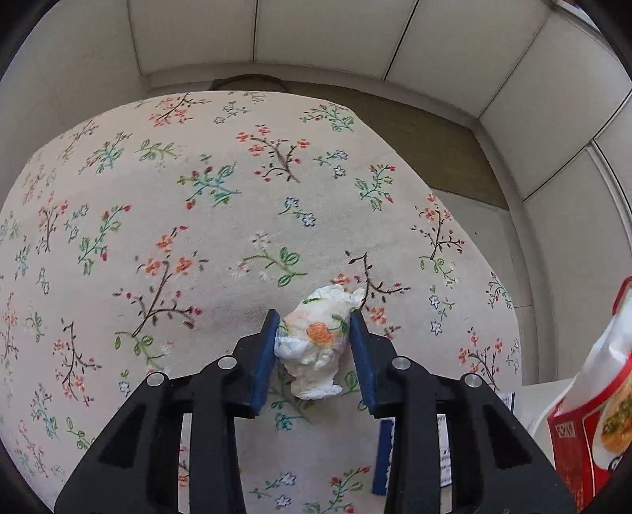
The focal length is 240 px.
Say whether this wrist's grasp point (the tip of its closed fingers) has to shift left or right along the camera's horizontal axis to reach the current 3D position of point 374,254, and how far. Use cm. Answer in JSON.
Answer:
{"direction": "right", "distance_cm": 3.7}

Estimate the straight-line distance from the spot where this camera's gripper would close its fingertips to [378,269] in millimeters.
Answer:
50

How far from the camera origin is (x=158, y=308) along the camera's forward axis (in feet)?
0.358

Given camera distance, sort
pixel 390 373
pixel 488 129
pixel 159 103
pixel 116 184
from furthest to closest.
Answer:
pixel 488 129
pixel 159 103
pixel 116 184
pixel 390 373

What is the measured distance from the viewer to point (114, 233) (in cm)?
11.4

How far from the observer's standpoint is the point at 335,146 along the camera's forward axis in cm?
17.4

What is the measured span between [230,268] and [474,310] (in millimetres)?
169

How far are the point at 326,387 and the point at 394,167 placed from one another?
0.170 m

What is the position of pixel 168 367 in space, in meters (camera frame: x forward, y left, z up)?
(0.102, 0.077, -0.057)

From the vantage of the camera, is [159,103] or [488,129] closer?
[159,103]

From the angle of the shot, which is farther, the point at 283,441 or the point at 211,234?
the point at 211,234

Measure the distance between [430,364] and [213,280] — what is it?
0.136 meters

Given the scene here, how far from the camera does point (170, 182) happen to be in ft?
0.434

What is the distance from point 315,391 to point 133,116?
25.5cm

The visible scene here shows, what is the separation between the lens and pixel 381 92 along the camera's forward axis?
0.644 meters

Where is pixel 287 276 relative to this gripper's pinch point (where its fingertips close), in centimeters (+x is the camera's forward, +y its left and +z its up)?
(0.1, 1.5, 2.5)

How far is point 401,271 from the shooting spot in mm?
149

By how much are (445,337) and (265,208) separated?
140 mm

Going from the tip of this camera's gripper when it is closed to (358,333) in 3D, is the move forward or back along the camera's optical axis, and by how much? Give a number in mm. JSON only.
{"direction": "back", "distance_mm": 31}

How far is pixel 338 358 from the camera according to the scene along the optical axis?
0.363 ft

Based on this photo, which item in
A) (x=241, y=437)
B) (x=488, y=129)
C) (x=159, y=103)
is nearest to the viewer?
(x=241, y=437)

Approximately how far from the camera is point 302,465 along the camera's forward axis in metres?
0.096

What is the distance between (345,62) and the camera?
53.5 cm

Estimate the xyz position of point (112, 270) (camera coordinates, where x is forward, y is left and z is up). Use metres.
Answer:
(0.108, 0.121, -0.007)

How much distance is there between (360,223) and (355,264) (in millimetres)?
29

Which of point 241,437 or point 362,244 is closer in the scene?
point 241,437

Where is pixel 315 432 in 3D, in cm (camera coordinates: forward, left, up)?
(10.5, 0.0, -9.2)
